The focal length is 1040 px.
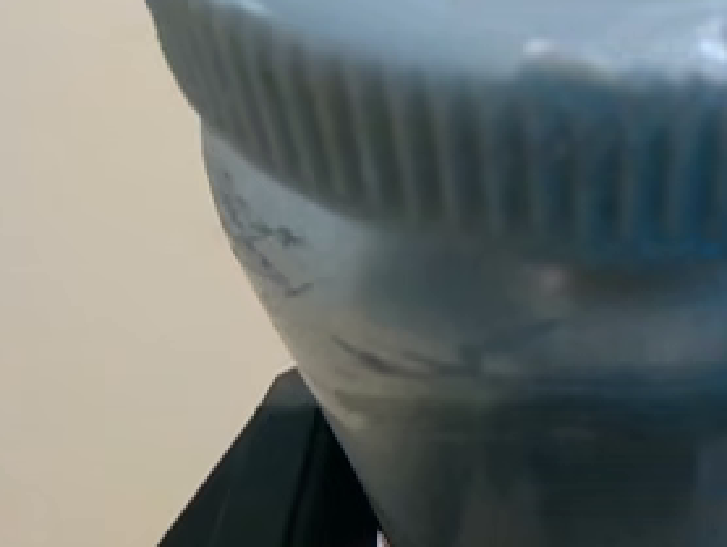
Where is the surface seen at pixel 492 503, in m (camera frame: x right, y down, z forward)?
(0.009, 0.017, 0.074)

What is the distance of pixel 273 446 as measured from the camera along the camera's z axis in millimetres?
96

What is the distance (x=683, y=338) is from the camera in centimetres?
5.9

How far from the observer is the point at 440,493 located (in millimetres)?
77

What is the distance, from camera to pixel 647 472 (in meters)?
0.067

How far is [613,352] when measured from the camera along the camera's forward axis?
60mm

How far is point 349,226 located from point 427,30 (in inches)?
0.57

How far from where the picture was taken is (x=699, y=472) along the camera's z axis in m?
0.066

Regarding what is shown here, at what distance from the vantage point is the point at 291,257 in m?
0.069

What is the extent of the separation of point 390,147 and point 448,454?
26mm

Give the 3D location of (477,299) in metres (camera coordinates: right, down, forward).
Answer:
(0.007, 0.002, 0.062)

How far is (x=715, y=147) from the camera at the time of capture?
0.163 ft

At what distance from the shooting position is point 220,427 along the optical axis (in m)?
0.235

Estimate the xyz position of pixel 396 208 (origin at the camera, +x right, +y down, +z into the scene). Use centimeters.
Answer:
(0.2, -0.4, 5.9)

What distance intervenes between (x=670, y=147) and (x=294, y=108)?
0.021 meters

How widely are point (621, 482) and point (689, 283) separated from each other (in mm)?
18
